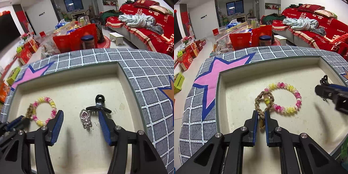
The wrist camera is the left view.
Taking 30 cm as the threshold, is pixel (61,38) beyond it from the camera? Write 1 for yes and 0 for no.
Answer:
1
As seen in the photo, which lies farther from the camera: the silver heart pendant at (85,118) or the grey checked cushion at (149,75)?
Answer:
the grey checked cushion
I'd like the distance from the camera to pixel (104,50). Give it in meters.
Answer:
about 0.265 m
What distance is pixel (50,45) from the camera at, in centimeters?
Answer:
about 60.2 cm
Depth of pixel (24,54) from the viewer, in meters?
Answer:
about 1.518 m
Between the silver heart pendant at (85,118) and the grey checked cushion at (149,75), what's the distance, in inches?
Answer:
about 8.0 in
